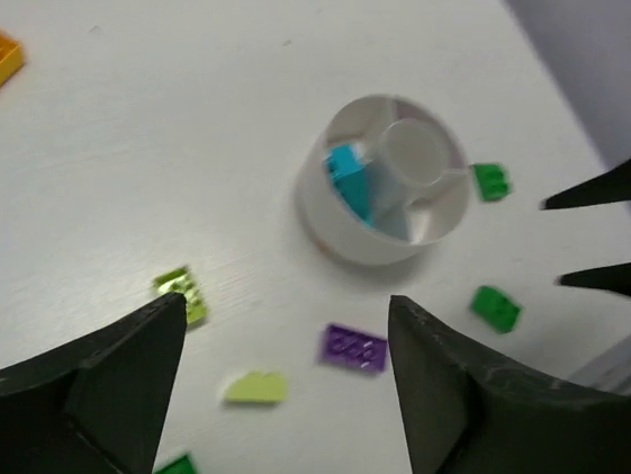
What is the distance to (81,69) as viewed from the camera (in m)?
0.427

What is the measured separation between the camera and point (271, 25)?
52.3 cm

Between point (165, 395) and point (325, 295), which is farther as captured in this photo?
point (325, 295)

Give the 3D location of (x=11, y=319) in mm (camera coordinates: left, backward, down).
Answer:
(241, -337, 65)

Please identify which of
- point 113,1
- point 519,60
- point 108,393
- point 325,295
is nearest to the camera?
point 108,393

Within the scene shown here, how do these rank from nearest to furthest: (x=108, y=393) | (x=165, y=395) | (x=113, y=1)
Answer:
(x=108, y=393)
(x=165, y=395)
(x=113, y=1)

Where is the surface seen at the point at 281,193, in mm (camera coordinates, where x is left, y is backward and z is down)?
(35, -453, -45)

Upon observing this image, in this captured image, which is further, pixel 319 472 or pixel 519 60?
pixel 519 60

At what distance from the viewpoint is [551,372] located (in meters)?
0.490

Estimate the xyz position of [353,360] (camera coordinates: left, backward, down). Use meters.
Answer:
(-0.035, -0.400, 0.113)

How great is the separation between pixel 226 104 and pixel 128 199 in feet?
0.485

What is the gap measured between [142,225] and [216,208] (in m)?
0.070

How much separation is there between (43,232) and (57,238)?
0.013 meters

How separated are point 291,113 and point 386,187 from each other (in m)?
0.169

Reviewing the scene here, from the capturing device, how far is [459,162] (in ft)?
1.407

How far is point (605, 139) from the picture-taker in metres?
0.677

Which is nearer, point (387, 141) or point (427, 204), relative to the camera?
point (387, 141)

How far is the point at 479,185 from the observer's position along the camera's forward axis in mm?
541

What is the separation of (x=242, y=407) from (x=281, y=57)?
37.9 cm

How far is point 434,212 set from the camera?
1.525 ft

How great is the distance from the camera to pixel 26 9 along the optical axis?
42.9 centimetres

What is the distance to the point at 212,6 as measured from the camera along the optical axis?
0.504 meters

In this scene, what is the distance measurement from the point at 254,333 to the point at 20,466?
33.9cm
